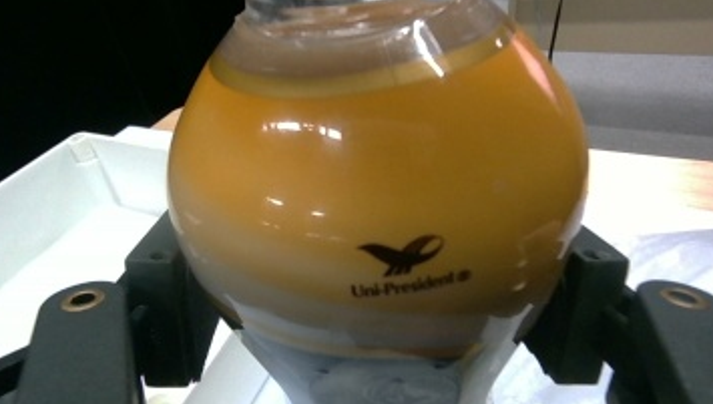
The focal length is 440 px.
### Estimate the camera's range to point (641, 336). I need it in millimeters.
68

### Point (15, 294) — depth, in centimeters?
36.6

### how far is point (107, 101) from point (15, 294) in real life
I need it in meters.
1.015

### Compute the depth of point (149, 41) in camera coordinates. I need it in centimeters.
129.5

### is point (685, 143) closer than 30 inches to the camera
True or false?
false

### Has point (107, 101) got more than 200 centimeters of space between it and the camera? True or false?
false

